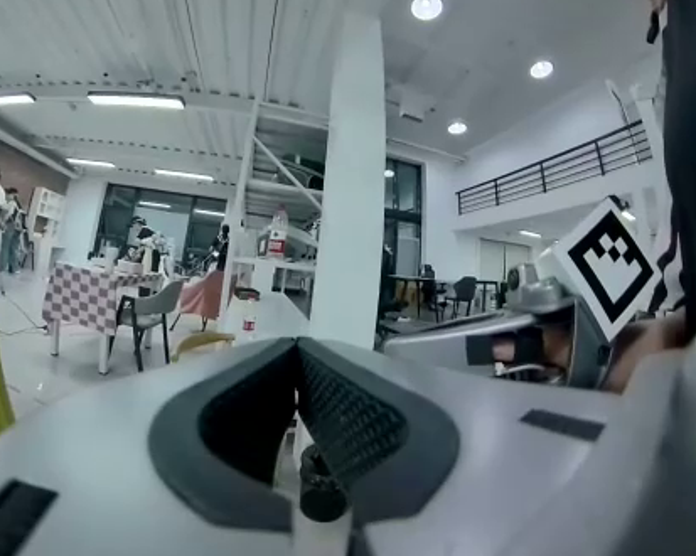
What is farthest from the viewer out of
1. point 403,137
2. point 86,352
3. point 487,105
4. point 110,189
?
point 403,137

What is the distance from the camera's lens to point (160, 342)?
223.5 centimetres

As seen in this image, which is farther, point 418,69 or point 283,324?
point 418,69

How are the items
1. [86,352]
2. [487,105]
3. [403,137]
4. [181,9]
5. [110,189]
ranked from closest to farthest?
[181,9] < [86,352] < [110,189] < [487,105] < [403,137]

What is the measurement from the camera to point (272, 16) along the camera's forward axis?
4.043 feet

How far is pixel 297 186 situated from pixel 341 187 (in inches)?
11.12

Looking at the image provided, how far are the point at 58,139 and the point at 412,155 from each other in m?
8.961

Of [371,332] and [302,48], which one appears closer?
[371,332]

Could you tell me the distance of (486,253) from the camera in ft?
26.008

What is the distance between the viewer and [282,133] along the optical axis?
4.652 feet

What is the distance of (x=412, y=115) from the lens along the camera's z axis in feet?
17.849

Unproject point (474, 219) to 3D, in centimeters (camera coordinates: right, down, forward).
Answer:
(381.1, -157.5, 733.7)

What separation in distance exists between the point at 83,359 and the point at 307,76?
333.7 cm

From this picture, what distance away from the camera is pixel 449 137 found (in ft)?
22.206

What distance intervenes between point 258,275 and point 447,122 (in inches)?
246.85

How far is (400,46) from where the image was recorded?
346.2 cm

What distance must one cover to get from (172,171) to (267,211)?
343.8 cm

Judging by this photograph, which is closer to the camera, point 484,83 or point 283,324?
point 283,324

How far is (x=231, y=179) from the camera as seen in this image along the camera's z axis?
420.2cm

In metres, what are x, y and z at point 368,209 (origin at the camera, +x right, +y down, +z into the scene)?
(0.101, -0.315, 1.170)

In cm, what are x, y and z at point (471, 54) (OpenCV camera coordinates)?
(259.3, -394.2, 353.3)

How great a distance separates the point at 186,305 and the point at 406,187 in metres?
6.554

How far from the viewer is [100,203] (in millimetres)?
3454
